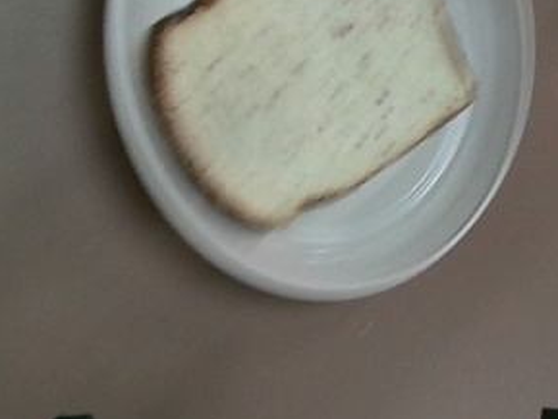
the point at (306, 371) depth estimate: 33.1 centimetres.
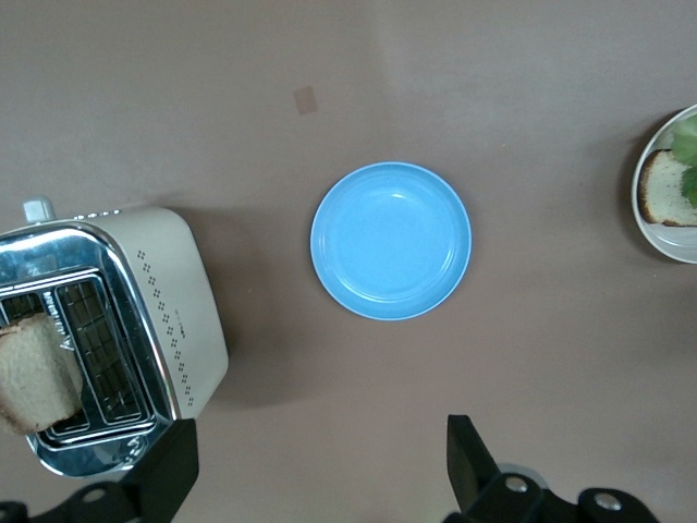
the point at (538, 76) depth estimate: 50.1 centimetres.
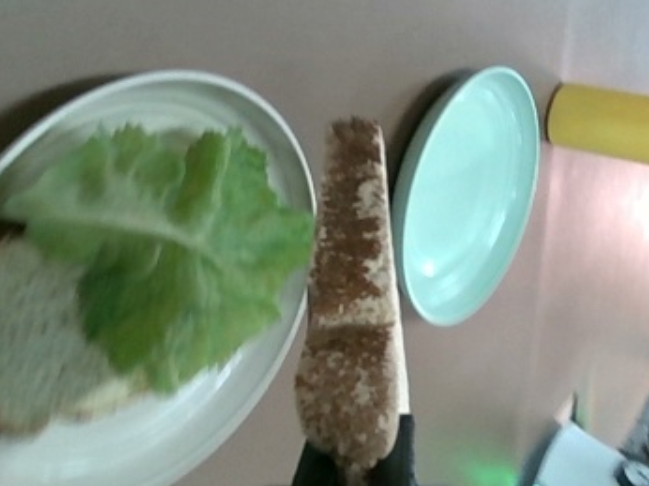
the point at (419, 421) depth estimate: 63.4 centimetres.
